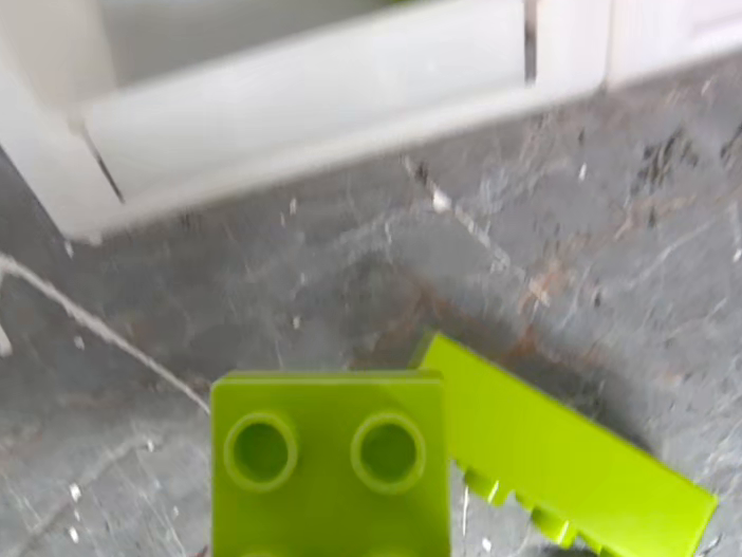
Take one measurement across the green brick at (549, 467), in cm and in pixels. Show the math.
Real span ≈ 2.1 cm
Endpoints: (525, 507), (582, 416)
Span in the image = sqrt((582 - 525)^2 + (507 - 416)^2) = 107 px
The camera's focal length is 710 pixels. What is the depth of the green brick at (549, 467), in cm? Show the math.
Distance from the camera = focal length * real span / span in the image = 710 * 2.1 / 107 = 13.9 cm
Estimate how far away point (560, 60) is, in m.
0.14
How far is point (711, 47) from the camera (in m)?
0.15
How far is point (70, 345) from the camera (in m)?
0.18
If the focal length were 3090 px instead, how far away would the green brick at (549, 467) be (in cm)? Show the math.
Distance from the camera = focal length * real span / span in the image = 3090 * 2.1 / 107 = 60.6 cm
